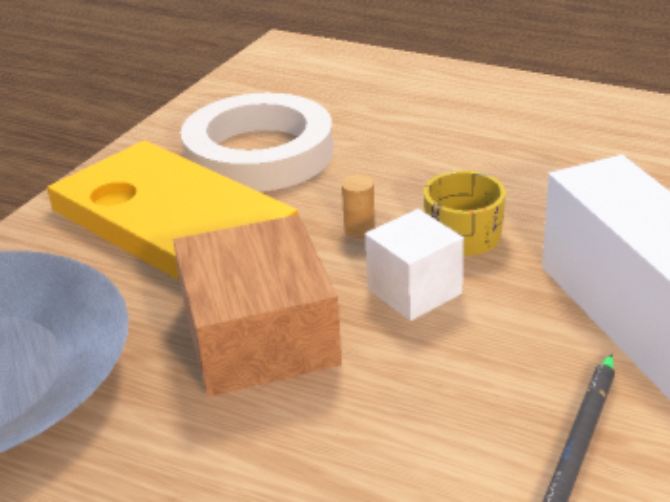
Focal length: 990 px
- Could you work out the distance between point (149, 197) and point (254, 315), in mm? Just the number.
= 193
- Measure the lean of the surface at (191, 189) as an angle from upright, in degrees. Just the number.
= 90
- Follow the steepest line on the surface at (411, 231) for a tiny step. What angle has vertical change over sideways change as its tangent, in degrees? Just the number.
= 0
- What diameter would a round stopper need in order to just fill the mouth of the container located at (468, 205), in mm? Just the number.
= 47
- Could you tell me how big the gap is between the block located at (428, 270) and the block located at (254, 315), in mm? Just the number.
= 34
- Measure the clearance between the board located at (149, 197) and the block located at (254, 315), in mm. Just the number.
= 5
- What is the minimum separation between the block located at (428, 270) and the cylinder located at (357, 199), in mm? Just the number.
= 46
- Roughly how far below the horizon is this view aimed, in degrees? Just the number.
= 35
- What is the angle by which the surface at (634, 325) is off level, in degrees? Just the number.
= 90
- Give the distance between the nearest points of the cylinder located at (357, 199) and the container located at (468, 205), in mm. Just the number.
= 33
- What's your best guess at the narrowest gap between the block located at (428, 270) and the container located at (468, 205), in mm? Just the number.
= 18
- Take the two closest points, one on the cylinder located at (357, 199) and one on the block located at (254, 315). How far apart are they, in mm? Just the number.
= 54
